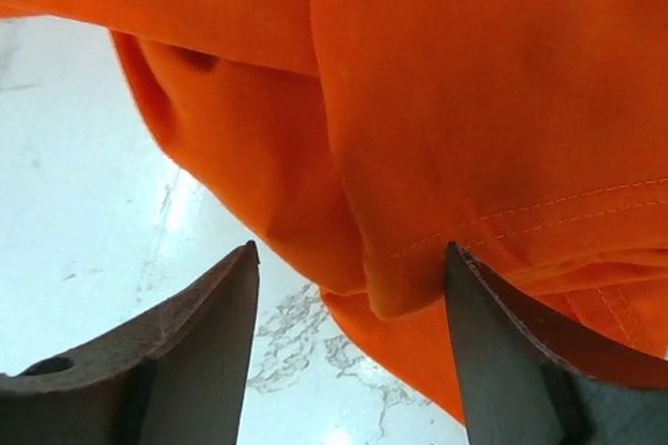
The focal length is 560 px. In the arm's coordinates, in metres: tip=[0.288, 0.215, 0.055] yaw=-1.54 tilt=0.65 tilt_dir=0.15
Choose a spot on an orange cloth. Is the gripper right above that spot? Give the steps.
Orange cloth: at (409, 47)
Going straight down, the gripper lands at: (353, 248)
Offset right in the image ≈ 0.016 m
Offset up in the image ≈ 0.056 m
Image right, in the arm's axes = (cos(yaw), sin(yaw)) = (cos(-1.54), sin(-1.54)) = (0.031, -1.000)
Image up, in the arm's axes = (-sin(yaw), cos(yaw)) = (1.000, 0.031)
Move = offset right × image right + offset up × image up = 0.016 × (0.031, -1.000) + 0.056 × (1.000, 0.031) = (0.056, -0.014) m
Goal = tip + move = (0.288, 0.215) + (0.056, -0.014) = (0.344, 0.201) m
Distance to move = √(0.056² + (-0.014)²) = 0.058 m
Lined up (within 0.02 m)? 0.058 ≥ 0.02, so no
